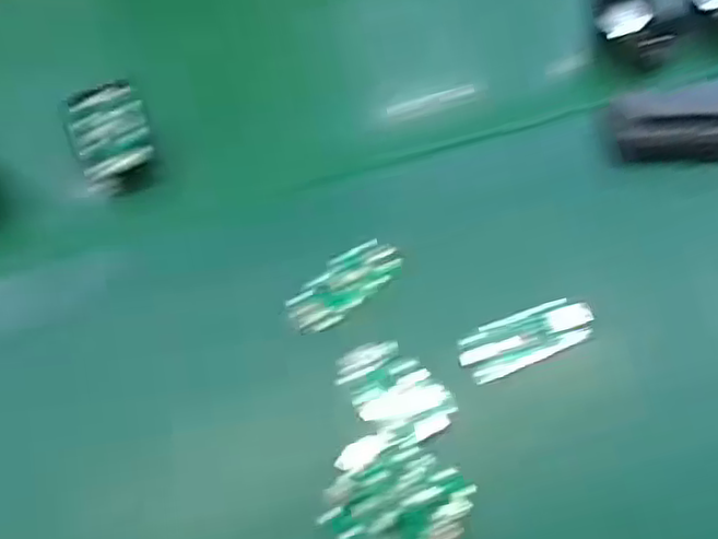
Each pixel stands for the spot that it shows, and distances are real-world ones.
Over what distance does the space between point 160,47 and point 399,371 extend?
0.492 metres

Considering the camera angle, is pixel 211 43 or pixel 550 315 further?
pixel 211 43

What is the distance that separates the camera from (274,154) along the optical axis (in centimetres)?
78.1

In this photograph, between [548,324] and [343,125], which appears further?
[343,125]

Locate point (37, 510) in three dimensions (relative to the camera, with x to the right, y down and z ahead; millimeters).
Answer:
(-342, 260, 813)

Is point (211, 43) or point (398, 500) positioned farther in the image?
point (211, 43)

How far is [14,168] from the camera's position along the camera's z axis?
0.774 m

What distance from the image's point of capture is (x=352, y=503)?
353mm

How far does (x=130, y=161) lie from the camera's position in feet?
1.650

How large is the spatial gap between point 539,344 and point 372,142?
1.515ft

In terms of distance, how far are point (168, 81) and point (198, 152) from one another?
0.243 ft

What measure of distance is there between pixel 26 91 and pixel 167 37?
143mm

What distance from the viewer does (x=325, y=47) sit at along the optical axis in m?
0.769

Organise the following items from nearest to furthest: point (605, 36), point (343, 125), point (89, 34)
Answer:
1. point (605, 36)
2. point (89, 34)
3. point (343, 125)

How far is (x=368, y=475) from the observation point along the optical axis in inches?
14.10

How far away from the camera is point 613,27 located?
51.1 cm

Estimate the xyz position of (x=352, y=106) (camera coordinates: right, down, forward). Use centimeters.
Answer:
(-0.5, -17.9, 79.3)

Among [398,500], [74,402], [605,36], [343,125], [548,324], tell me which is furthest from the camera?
[74,402]

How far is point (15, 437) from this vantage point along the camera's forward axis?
2.703ft

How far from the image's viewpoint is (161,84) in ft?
2.445

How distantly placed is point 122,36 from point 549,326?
538 mm

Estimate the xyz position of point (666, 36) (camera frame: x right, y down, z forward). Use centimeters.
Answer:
(22.6, -17.2, 50.2)

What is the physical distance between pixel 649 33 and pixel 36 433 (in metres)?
0.749
